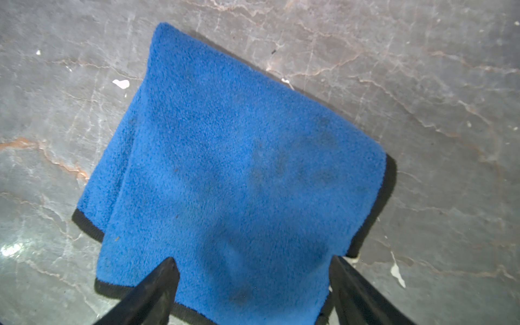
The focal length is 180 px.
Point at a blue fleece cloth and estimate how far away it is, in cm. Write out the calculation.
Position in the image: (235, 181)
Edge pixels: (181, 303), (279, 83)
Apparent span = √((279 - 181)² + (303 - 83)²) = 241 px
True span ≈ 14.8 cm
Distance = focal length · true span / apparent span = 180 · 14.8 / 241 = 11.1 cm
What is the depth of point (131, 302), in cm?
6.3
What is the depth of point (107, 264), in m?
0.122
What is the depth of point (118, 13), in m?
0.126
